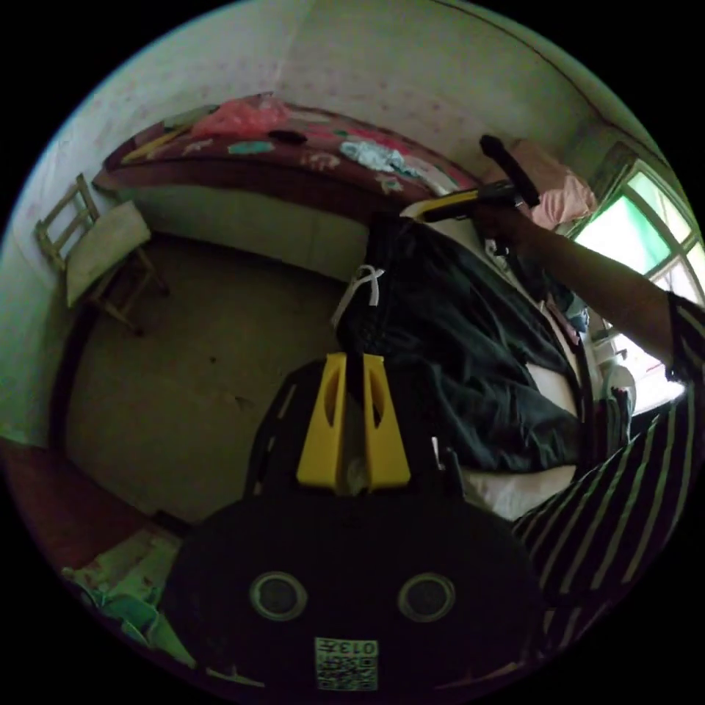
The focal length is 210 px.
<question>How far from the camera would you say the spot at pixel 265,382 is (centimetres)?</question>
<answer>about 103.2cm</answer>
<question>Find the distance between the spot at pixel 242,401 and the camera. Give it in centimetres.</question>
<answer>about 97.1cm</answer>
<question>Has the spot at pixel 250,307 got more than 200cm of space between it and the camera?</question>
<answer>no</answer>
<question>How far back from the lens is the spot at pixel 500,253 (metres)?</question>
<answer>about 0.521m</answer>
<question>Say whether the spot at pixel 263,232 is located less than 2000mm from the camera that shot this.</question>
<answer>yes</answer>
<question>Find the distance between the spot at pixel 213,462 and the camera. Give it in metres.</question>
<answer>about 0.819m</answer>
